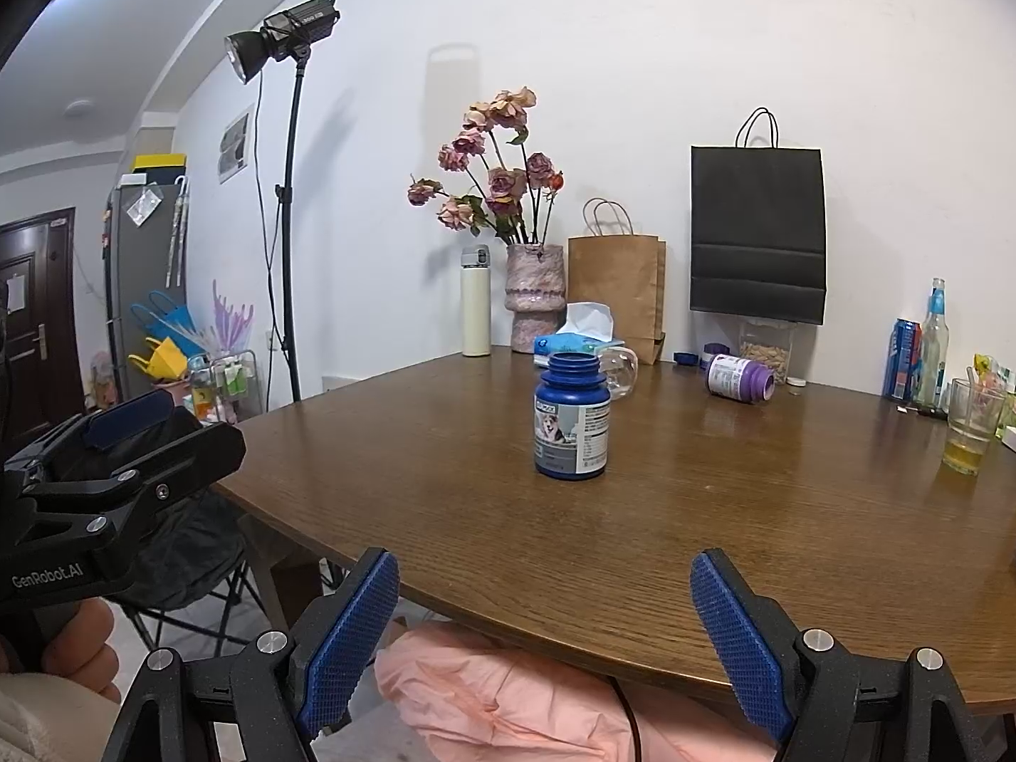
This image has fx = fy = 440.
From the blue jar at [573, 399] to the purple bottle at [731, 377] it is 35.2 centimeters.
The blue jar is roughly 5.9 centimeters across.
As far as I can tell, the purple bottle is 58.5 centimeters from the camera.
Measured along its longest side, the blue jar is about 10.3 centimeters.
